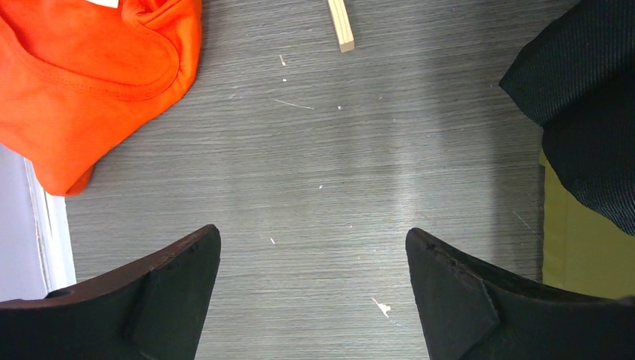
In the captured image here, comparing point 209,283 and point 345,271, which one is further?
point 345,271

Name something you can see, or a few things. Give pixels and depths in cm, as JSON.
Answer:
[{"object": "bare table", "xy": [311, 236], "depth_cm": 30.5}]

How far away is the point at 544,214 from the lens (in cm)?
27.7

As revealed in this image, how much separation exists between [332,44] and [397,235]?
18.0 cm

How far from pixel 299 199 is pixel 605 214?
0.721 feet

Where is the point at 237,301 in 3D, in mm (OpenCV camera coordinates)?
(-80, 119, 322)

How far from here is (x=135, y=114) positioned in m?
0.30

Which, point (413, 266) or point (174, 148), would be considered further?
point (174, 148)

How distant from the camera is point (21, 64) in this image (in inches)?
10.49

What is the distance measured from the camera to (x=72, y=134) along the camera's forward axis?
0.923 feet

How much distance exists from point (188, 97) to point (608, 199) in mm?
311

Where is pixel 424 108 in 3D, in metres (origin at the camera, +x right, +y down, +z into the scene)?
(0.093, -0.064, 0.281)

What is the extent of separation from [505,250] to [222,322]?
0.28 m

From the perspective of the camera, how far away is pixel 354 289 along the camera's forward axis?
305mm

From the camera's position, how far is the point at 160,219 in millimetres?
324

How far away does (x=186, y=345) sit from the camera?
0.356 ft

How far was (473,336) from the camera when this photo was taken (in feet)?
0.28

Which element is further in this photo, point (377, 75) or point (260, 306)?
point (260, 306)
